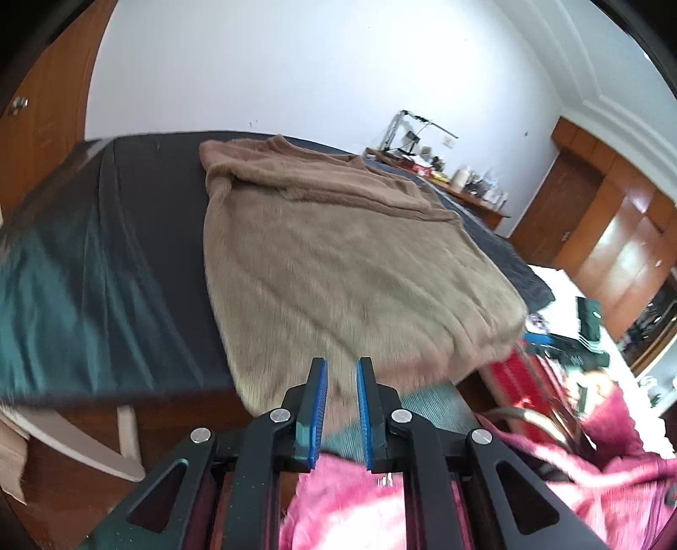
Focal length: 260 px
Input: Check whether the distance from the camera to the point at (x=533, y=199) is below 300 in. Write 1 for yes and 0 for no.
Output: 1
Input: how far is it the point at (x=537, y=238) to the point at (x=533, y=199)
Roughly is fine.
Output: 27 in
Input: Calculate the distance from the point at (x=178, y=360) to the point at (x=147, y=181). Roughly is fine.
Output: 13 in
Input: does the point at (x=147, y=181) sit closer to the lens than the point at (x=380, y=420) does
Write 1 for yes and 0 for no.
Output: 0
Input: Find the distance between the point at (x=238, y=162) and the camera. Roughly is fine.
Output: 13 in
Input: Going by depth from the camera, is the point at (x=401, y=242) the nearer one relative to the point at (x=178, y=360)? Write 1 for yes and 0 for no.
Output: 0
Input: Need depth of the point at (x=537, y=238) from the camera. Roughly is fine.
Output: 136 in
